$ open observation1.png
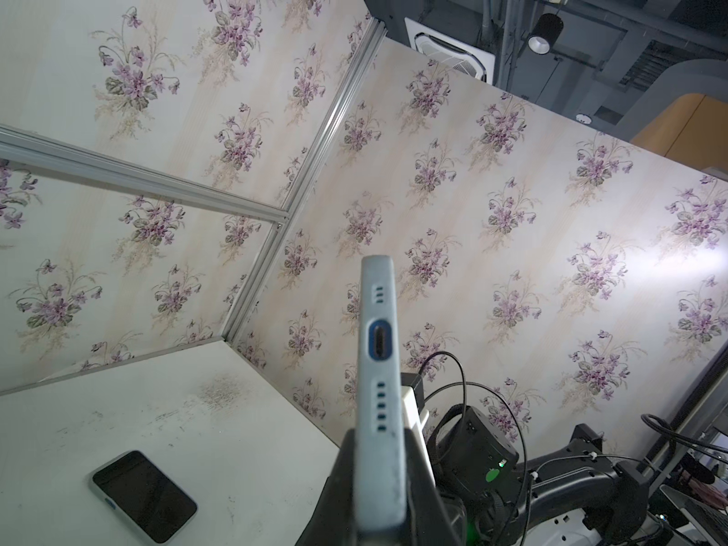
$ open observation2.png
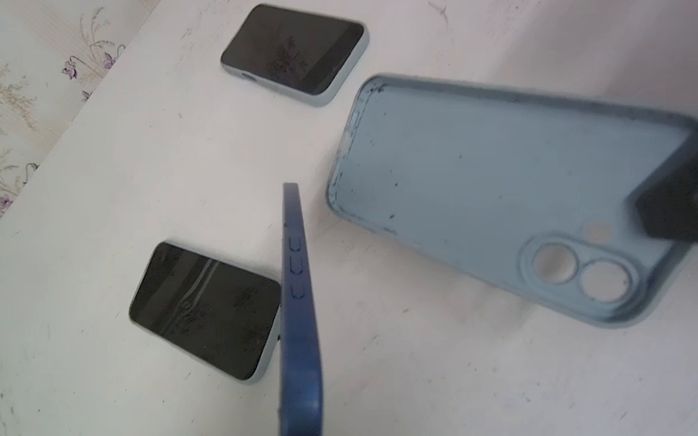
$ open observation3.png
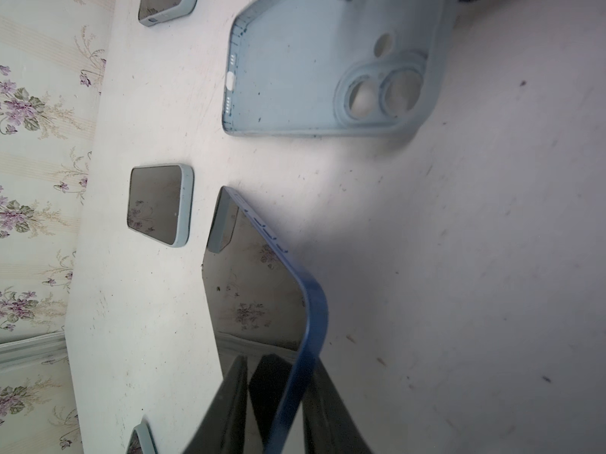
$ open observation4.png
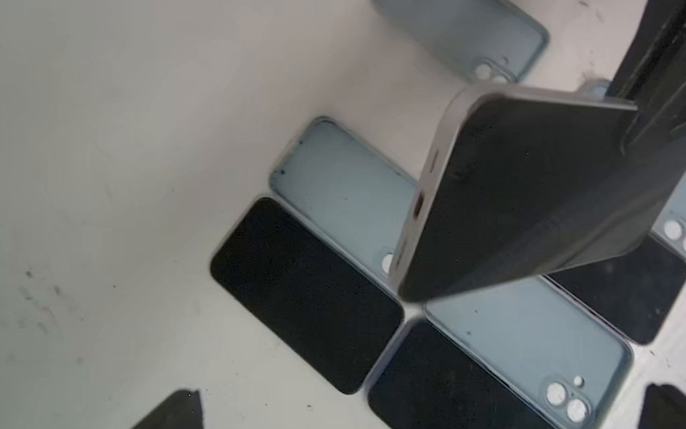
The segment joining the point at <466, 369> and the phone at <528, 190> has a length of 8.8 in.
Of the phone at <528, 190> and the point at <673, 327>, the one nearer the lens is the phone at <528, 190>.
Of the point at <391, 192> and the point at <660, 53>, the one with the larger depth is the point at <391, 192>.
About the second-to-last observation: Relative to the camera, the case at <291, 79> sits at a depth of 6.2 in.
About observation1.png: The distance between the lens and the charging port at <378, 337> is 3.2 in.
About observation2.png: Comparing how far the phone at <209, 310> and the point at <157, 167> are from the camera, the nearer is the phone at <209, 310>.
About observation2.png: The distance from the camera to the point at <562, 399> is 7.8 in.
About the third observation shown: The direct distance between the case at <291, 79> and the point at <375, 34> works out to 2.1 in.
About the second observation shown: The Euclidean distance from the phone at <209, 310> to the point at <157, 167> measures 7.0 in.
